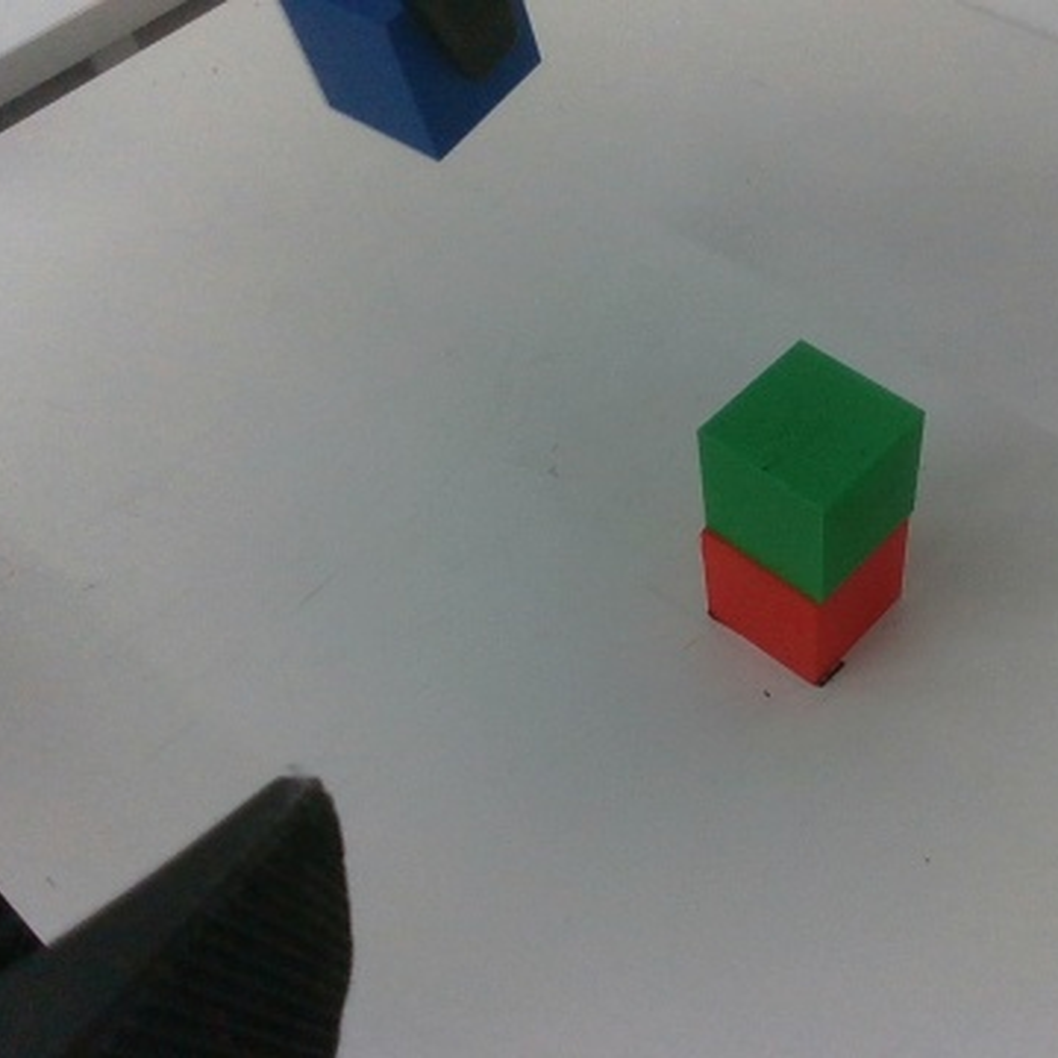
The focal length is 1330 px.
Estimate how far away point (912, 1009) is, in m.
0.401
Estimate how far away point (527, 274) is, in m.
0.596
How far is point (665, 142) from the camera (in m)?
0.641
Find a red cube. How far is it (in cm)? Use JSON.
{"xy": [800, 606], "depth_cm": 43.1}
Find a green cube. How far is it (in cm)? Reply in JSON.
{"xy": [809, 456], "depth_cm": 39.2}
